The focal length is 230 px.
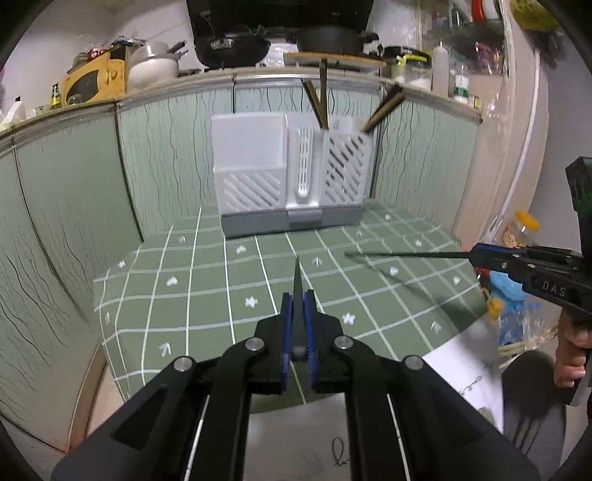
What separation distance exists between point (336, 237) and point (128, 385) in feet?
1.13

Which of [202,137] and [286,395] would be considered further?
[202,137]

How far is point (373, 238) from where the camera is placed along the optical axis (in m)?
0.36

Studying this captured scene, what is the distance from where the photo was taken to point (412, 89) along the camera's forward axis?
0.52 metres

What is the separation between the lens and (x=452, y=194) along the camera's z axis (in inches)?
28.97

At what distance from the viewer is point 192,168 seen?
26.23 inches

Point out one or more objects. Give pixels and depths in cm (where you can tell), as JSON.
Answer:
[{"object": "green wall panels", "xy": [74, 192]}, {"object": "black chopstick", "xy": [296, 281]}, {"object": "white utensil holder", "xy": [289, 177], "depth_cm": 32.5}, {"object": "green checked tablecloth", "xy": [207, 296], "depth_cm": 24.7}]

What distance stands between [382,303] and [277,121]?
273 millimetres

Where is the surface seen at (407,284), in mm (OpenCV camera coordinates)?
(148, 52, 273)

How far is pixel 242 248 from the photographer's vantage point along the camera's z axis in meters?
0.32

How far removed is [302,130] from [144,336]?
32.1cm

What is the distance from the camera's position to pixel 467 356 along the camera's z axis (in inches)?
6.92

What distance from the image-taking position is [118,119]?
0.52 m

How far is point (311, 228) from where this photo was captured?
37.5cm

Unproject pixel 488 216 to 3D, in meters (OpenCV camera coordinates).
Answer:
(0.720, -0.106, 0.617)

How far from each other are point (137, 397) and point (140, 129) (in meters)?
0.83

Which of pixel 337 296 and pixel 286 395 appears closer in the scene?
pixel 286 395
